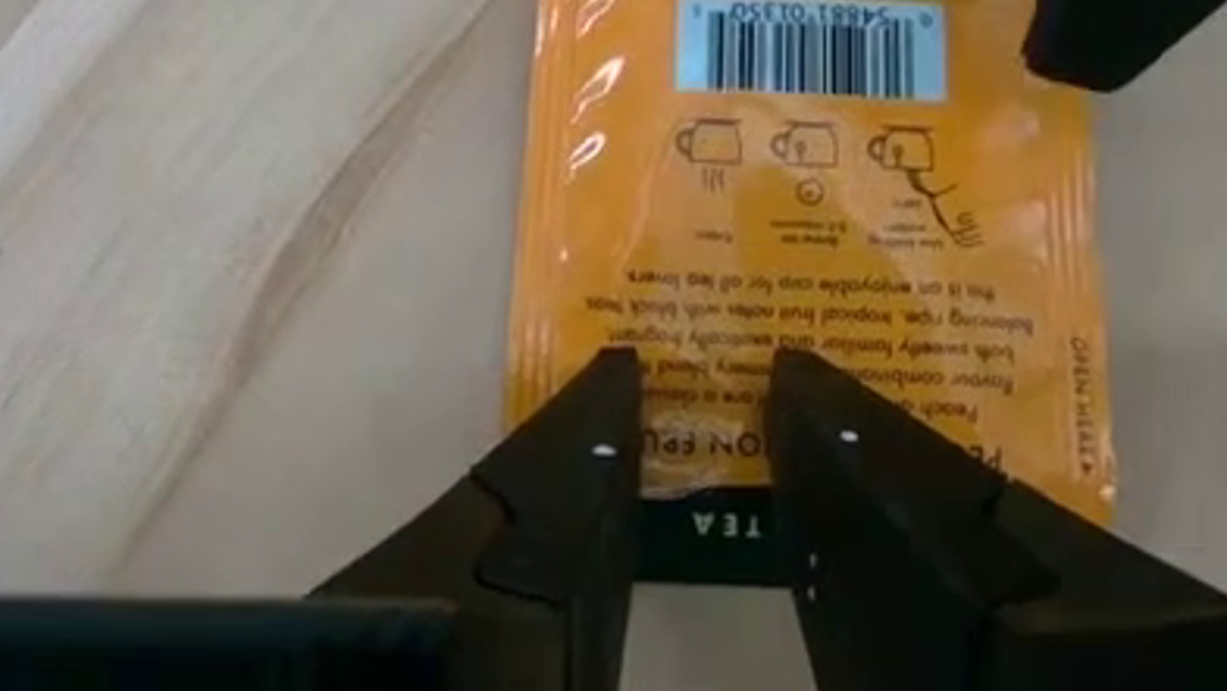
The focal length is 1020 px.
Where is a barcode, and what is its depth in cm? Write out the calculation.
Pixel: (768, 45)
Edges: (681, 41), (944, 52)
Size in pixels = sqrt((944 - 681)^2 + (52 - 41)^2) = 263 px
True size ≈ 2.7 cm
Distance = focal length * true size / size in pixels = 1020 * 2.7 / 263 = 10.5 cm
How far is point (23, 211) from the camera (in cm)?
9.4
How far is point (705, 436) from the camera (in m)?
0.094
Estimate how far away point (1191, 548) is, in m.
0.096
